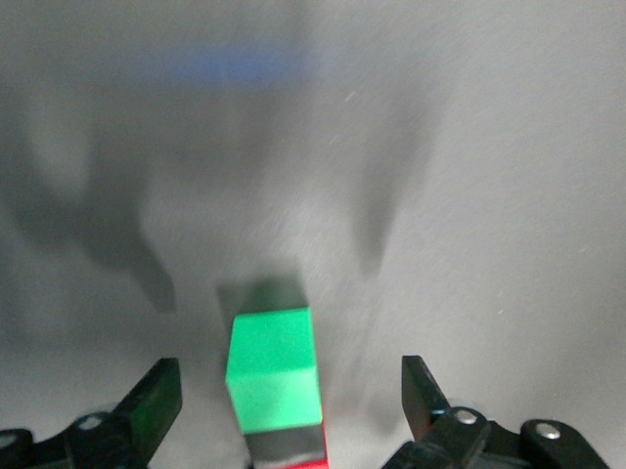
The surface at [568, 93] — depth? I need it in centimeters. I'd say 14.3 cm.
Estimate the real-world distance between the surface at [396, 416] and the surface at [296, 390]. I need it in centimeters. 11.0 cm
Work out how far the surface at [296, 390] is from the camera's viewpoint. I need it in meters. The camera is 0.153 m from the surface at [296, 390].
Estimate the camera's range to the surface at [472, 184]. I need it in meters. The surface at [472, 184] sits about 0.158 m away.
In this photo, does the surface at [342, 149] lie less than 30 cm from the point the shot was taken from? yes
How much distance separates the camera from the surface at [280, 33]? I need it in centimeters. That's 12.1 cm.
